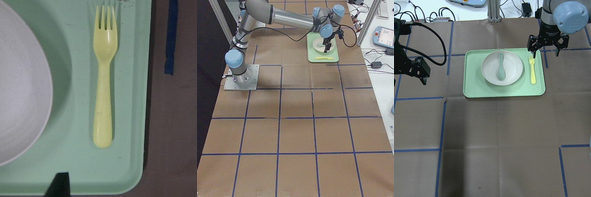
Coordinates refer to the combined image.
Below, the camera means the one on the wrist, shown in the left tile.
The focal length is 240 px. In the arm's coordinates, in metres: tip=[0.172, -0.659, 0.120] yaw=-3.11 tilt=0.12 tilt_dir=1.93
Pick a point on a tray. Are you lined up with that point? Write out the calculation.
Tray: pixel (128, 173)
Spot straight below the gripper: (130, 117)
Error right in the picture ≈ -0.004 m
Error up in the picture ≈ -0.077 m
Picture right, in the arm's axes = (cos(yaw), sin(yaw)) = (cos(-3.11), sin(-3.11)) = (-1.000, -0.032)
Picture up, in the arm's axes = (-sin(yaw), cos(yaw)) = (0.032, -1.000)
Move = error right × picture right + error up × picture up = -0.004 × (-1.000, -0.032) + (-0.077) × (0.032, -1.000) = (0.002, 0.077) m
Goal = tip + move = (0.172, -0.659) + (0.002, 0.077) = (0.174, -0.582) m
Length of the move = √(0.002² + 0.077²) = 0.077 m
Lined up (within 0.02 m)? 0.077 ≥ 0.02, so no
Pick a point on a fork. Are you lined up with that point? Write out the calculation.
Fork: pixel (103, 90)
Spot straight below the gripper: (130, 117)
Error right in the picture ≈ -0.030 m
Error up in the picture ≈ 0.034 m
Picture right, in the arm's axes = (cos(yaw), sin(yaw)) = (cos(-3.11), sin(-3.11)) = (-1.000, -0.032)
Picture up, in the arm's axes = (-sin(yaw), cos(yaw)) = (0.032, -1.000)
Move = error right × picture right + error up × picture up = -0.030 × (-1.000, -0.032) + 0.034 × (0.032, -1.000) = (0.031, -0.033) m
Goal = tip + move = (0.172, -0.659) + (0.031, -0.033) = (0.203, -0.692) m
Length of the move = √(0.031² + (-0.033)²) = 0.045 m
Lined up (within 0.02 m)? 0.045 ≥ 0.02, so no
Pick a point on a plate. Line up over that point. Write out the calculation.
Plate: pixel (9, 95)
Spot straight below the gripper: (130, 117)
Error right in the picture ≈ -0.134 m
Error up in the picture ≈ 0.031 m
Picture right, in the arm's axes = (cos(yaw), sin(yaw)) = (cos(-3.11), sin(-3.11)) = (-1.000, -0.032)
Picture up, in the arm's axes = (-sin(yaw), cos(yaw)) = (0.032, -1.000)
Move = error right × picture right + error up × picture up = -0.134 × (-1.000, -0.032) + 0.031 × (0.032, -1.000) = (0.135, -0.027) m
Goal = tip + move = (0.172, -0.659) + (0.135, -0.027) = (0.307, -0.686) m
Length of the move = √(0.135² + (-0.027)²) = 0.138 m
Lined up already (within 0.02 m)? 0.138 ≥ 0.02, so no
